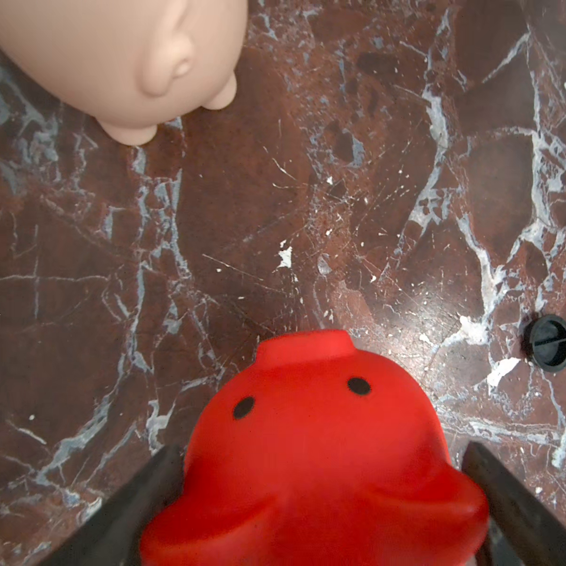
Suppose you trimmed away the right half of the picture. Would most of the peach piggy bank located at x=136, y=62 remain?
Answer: yes
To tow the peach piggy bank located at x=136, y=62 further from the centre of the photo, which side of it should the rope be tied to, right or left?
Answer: left
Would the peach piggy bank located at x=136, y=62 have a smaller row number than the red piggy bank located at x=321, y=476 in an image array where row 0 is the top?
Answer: yes
